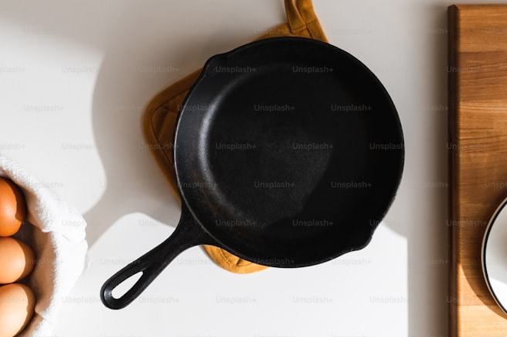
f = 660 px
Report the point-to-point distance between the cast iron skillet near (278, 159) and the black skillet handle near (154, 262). 13.9 cm
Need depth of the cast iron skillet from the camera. 59.4 cm
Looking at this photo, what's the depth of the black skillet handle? 54.3 cm
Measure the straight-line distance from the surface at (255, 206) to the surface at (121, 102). 15.6 cm
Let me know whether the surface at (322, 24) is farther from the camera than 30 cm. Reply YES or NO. YES
